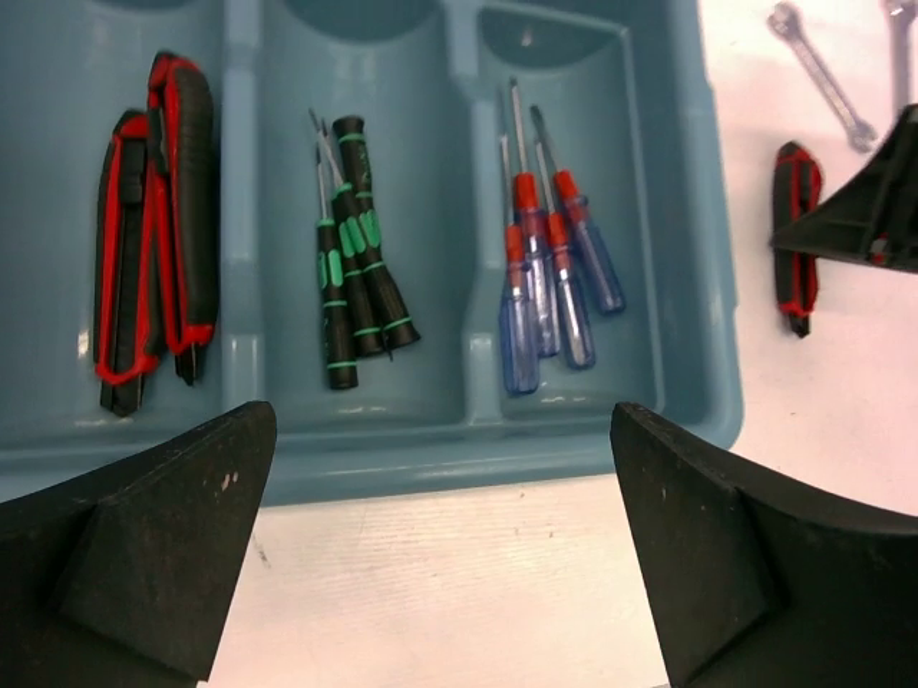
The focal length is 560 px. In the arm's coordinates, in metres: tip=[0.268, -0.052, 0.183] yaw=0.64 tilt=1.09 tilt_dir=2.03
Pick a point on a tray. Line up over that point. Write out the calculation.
Tray: at (432, 459)
Spot straight below the gripper: (366, 431)
Error right in the image ~ 0.025 m
Error up in the image ~ -0.014 m
Image right, in the arm's axes = (cos(yaw), sin(yaw)) = (cos(0.64), sin(0.64)) = (0.802, 0.597)
Image up, in the arm's axes = (-sin(yaw), cos(yaw)) = (-0.597, 0.802)
Move = error right * image right + error up * image up = 0.025 * (0.802, 0.597) + (-0.014) * (-0.597, 0.802) = (0.028, 0.004) m
Target = tip + move = (0.268, -0.052) + (0.028, 0.004) = (0.296, -0.048) m
Length of the move = sqrt(0.028**2 + 0.004**2) = 0.028 m
Already lined up (within 0.02 m)? 0.028 >= 0.02, so no
